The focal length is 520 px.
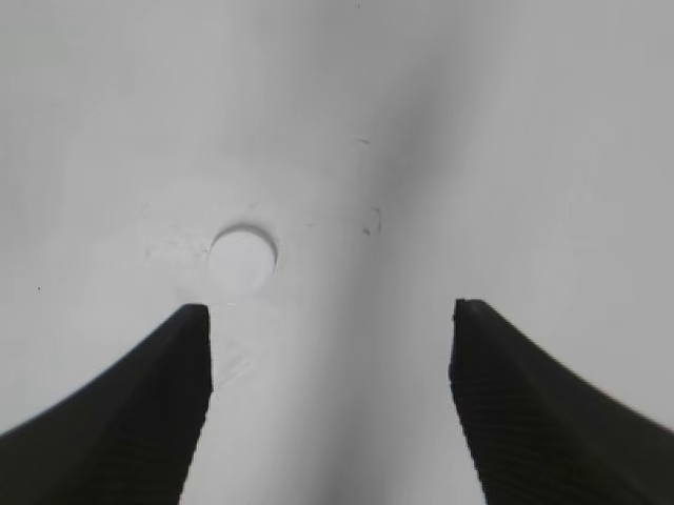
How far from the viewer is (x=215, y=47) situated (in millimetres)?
287

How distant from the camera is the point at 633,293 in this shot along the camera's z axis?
0.34m

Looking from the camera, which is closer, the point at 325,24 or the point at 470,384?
the point at 470,384

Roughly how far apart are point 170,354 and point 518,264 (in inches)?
10.87

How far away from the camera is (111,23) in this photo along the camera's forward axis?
27.9cm

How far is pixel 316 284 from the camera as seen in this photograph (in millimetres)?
317

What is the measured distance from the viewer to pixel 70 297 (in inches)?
11.92

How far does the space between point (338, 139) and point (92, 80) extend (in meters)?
0.14

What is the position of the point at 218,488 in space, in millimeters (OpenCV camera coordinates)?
(-78, 165, 335)

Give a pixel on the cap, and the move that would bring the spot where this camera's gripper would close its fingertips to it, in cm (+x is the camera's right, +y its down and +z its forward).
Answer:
(243, 256), offset (-5.6, -1.2, 18.6)

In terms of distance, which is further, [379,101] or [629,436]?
[379,101]

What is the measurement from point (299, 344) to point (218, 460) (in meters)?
0.09

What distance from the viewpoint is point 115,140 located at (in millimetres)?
290

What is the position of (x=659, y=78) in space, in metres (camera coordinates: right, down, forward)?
(0.195, -0.094, 0.317)

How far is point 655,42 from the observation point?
1.025 ft

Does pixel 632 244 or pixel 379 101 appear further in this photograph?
pixel 632 244

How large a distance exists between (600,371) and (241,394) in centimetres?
23.8

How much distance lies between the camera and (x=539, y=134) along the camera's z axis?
0.32 m
